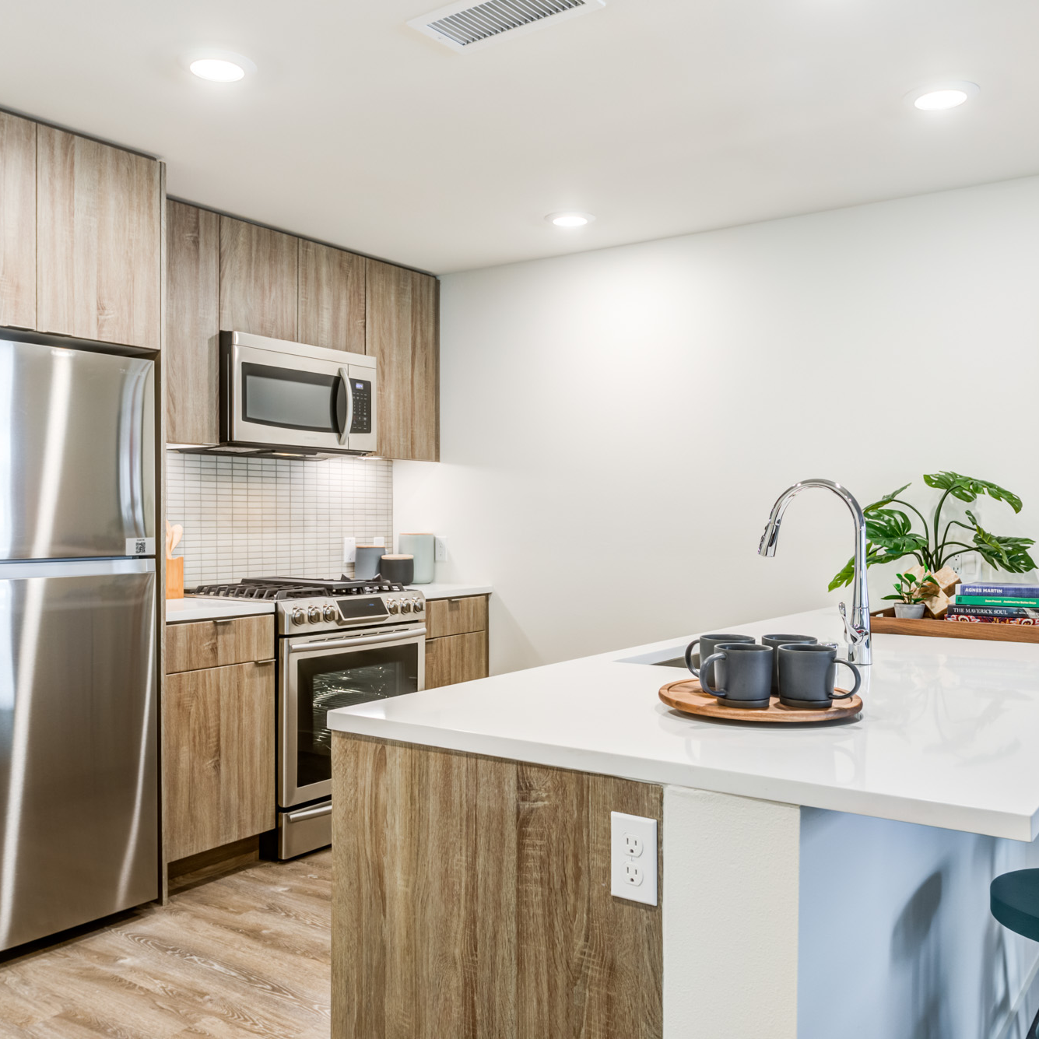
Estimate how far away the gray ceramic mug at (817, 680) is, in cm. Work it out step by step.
Edge pixels: (778, 676), (861, 676)
Actual size: about 12.4 cm
Size in pixels = 861 - 778 = 83 px
Focal length: about 1000 px
Distance from the camera = focal length * actual size / size in pixels = 1000 * 12.4 / 83 = 149.4 cm
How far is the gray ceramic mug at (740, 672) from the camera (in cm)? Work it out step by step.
Edge pixels: (698, 676), (772, 676)
Actual size: about 11.2 cm
Size in pixels = 772 - 698 = 74 px
Distance from the camera = focal length * actual size / size in pixels = 1000 * 11.2 / 74 = 151.4 cm
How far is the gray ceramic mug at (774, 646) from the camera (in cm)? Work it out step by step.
Edge pixels: (778, 633), (778, 695)
Actual size: about 10.9 cm
Size in pixels = 695 - 633 = 62 px
Distance from the camera = focal length * actual size / size in pixels = 1000 * 10.9 / 62 = 175.8 cm
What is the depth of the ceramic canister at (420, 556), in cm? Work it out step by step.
Edge pixels: (417, 533), (417, 584)
Actual size: about 23.6 cm
Size in pixels = 584 - 533 = 51 px
Distance from the camera = focal length * actual size / size in pixels = 1000 * 23.6 / 51 = 462.7 cm
